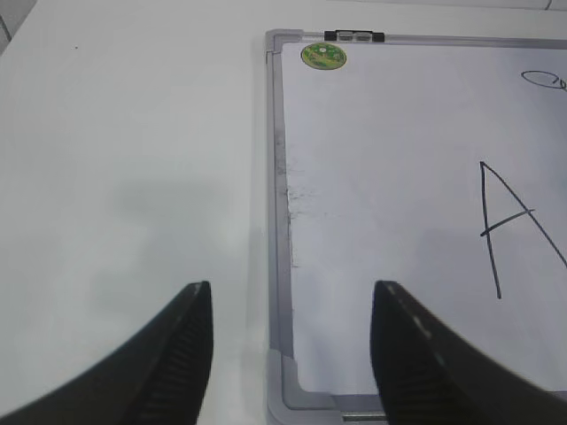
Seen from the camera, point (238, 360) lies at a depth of 308 mm.
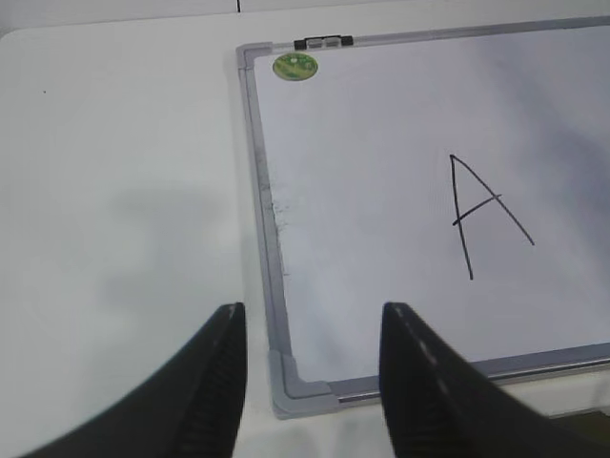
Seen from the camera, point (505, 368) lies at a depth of 368 mm.
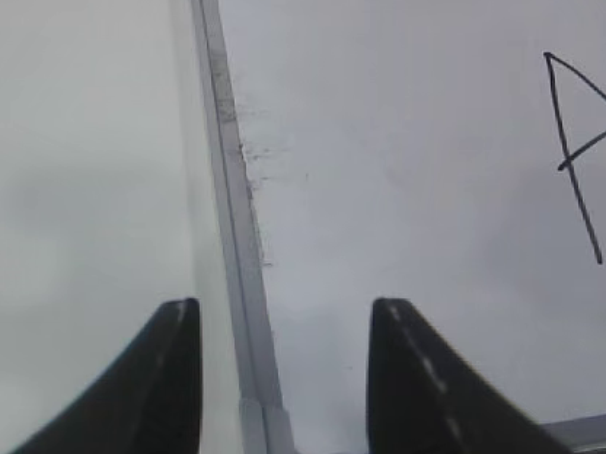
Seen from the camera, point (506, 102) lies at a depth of 427 mm.
